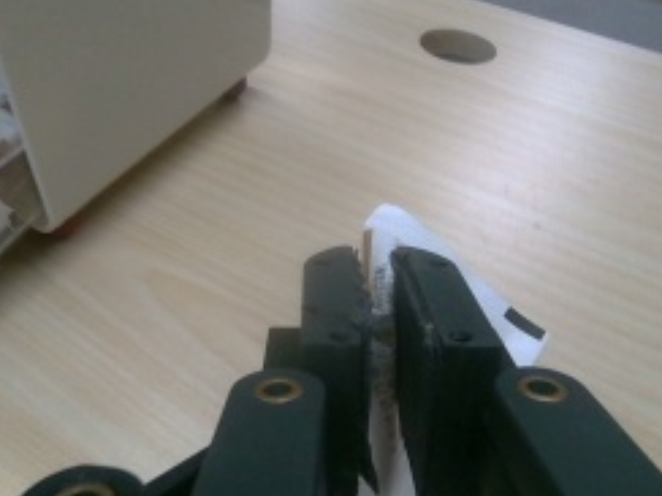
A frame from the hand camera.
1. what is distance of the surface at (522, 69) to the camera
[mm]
It's about 361mm away.
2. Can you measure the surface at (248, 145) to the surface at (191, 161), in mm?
Somewhere around 28mm.
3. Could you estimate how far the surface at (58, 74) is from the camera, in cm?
I'd estimate 17.9cm.
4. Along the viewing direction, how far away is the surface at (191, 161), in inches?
Around 10.5in.
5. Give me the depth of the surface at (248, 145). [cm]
It's roughly 27.8cm from the lens.
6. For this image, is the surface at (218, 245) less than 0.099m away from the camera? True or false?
False.
